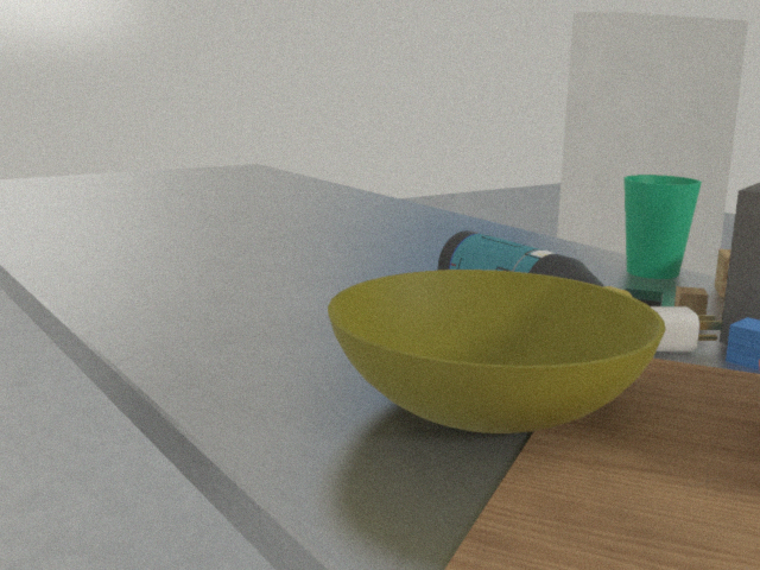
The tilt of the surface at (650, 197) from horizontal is 83°.
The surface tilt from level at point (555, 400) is 61°.
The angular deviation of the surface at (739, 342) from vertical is 0°.
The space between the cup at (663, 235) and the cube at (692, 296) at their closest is 0.103 meters.
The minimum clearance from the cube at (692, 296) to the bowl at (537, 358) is 0.159 meters.
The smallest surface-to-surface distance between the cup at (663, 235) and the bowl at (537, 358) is 0.258 meters.
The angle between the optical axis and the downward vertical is 75°.
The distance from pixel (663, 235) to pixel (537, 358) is 0.300 meters.
